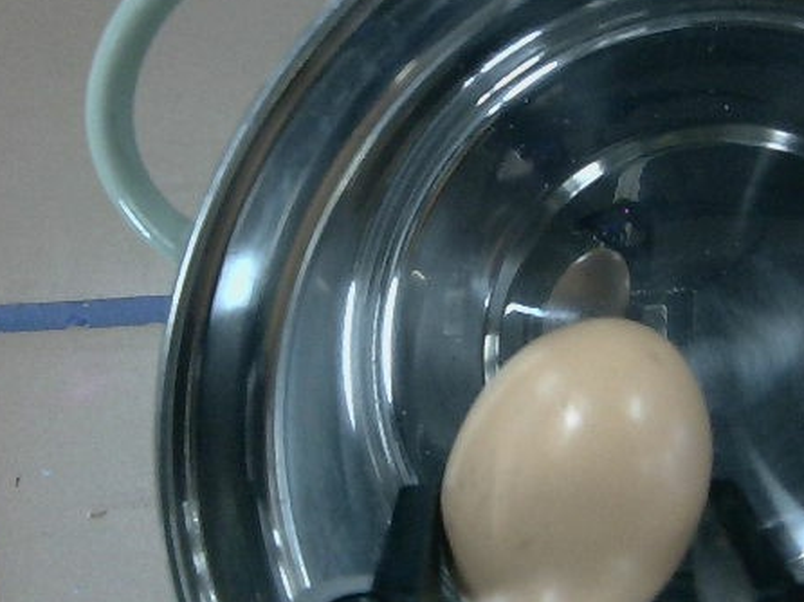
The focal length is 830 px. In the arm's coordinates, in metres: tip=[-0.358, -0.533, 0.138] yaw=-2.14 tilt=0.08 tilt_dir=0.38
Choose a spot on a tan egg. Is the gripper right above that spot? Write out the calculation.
Tan egg: pixel (575, 487)
Going straight down, the gripper lands at: (565, 534)
Error right in the picture ≈ 0.002 m
Error up in the picture ≈ 0.015 m
Picture right, in the arm's axes = (cos(yaw), sin(yaw)) = (cos(-2.14), sin(-2.14)) = (-0.539, -0.842)
Picture up, in the arm's axes = (-sin(yaw), cos(yaw)) = (0.842, -0.539)
Move = error right · picture right + error up · picture up = 0.002 · (-0.539, -0.842) + 0.015 · (0.842, -0.539) = (0.012, -0.010) m
Goal = tip + move = (-0.358, -0.533) + (0.012, -0.010) = (-0.346, -0.543) m
Distance to move = √(0.012² + (-0.010)²) = 0.016 m
Lined up (within 0.02 m)? 0.016 < 0.02, so yes
